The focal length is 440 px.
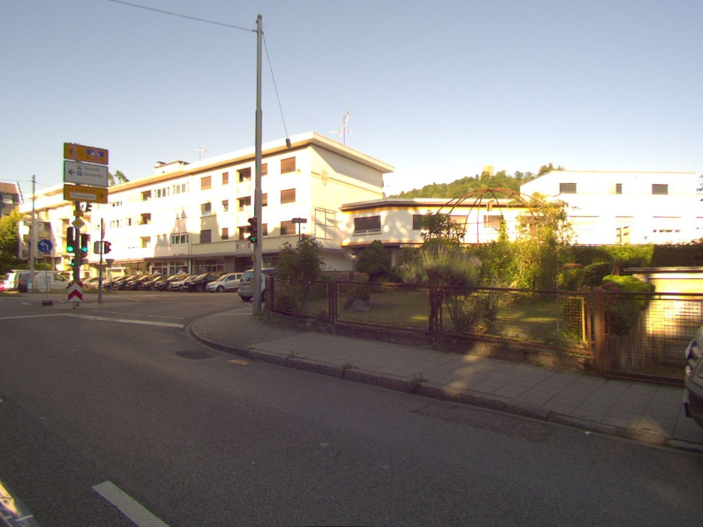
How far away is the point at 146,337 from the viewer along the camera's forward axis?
10.5 m

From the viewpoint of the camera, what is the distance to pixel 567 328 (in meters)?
8.43

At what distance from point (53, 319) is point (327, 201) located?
27.5 metres

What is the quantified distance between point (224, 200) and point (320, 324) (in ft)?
120

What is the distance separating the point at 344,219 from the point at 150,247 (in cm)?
2571

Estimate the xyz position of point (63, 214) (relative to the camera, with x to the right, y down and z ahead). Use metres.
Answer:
(-45.19, -7.36, 66.97)

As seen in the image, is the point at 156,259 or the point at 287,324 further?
the point at 156,259

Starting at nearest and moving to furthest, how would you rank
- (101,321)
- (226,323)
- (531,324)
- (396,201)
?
(531,324) → (226,323) → (101,321) → (396,201)

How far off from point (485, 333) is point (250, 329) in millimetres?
5965

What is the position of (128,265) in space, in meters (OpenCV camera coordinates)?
(-28.51, 0.27, 55.02)

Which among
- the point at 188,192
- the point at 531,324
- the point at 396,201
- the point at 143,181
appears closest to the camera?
the point at 531,324

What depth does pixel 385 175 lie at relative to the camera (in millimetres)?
48236

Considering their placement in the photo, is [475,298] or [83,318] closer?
[475,298]

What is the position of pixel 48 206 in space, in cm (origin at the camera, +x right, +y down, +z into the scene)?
(-4820, -879, 6788)

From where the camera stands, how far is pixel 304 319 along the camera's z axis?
1183 cm

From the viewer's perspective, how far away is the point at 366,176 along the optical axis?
147ft

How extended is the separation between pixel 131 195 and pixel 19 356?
52.0 metres

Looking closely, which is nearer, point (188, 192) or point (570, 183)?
point (570, 183)

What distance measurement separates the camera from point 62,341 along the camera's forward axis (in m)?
9.50

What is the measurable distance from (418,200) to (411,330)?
3016 centimetres

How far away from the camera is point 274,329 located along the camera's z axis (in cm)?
1085

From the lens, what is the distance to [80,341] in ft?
31.3

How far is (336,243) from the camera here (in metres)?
40.2
